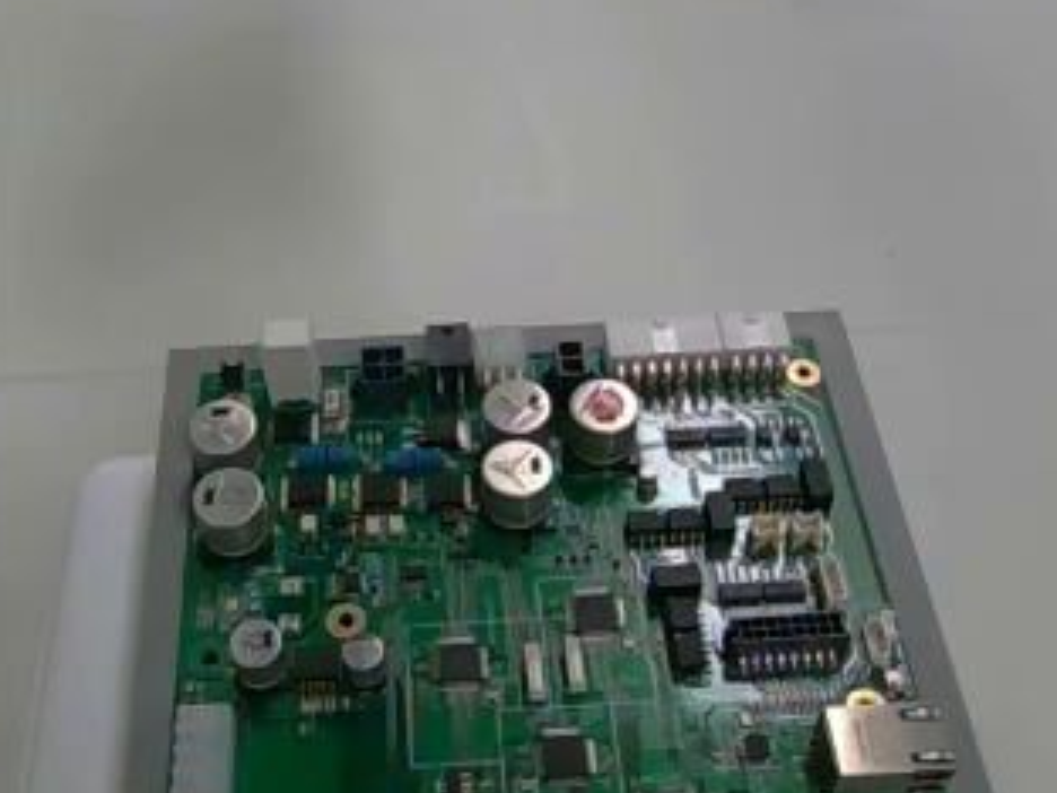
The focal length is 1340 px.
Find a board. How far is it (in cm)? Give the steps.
Pixel: (404, 659)
Edge pixels: (182, 605), (879, 572)
Size in the image = √((879 - 182)² + (605 - 572)²) = 698 px
True size ≈ 16.9 cm
Distance from the camera = focal length · true size / size in the image = 1340 · 16.9 / 698 = 32.4 cm
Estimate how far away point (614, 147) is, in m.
0.662
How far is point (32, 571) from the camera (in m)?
0.511
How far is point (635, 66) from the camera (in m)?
0.704
